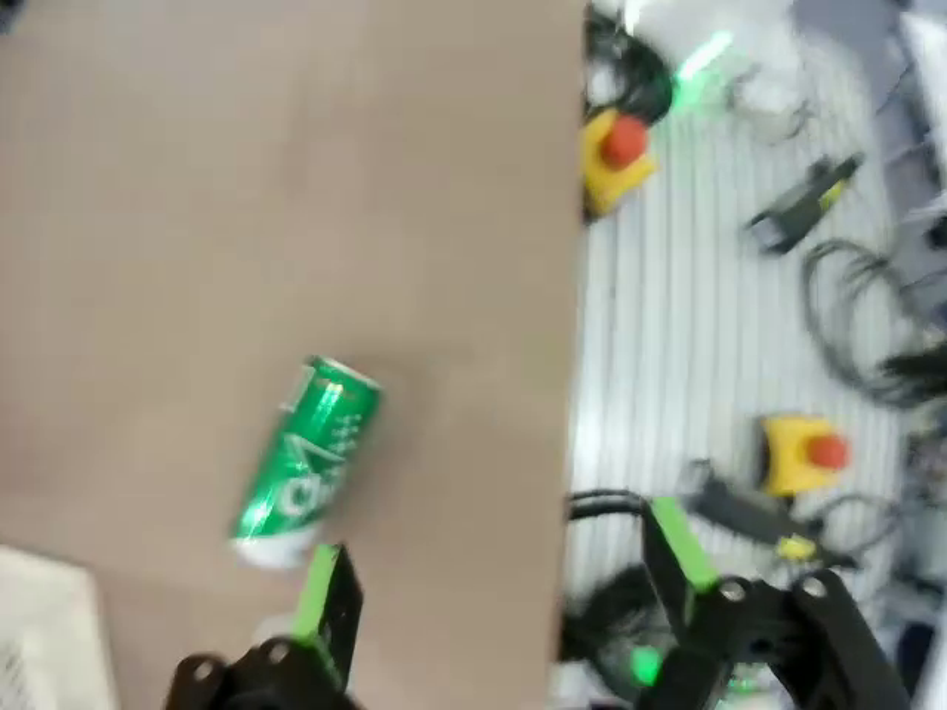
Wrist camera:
- Estimate the camera's range to the green drink can. Tell me briefly.
- About 12 inches from the camera.
- Before I do anything, I need to know how wide the green drink can is. Tell me briefly.
- 2 inches, roughly.
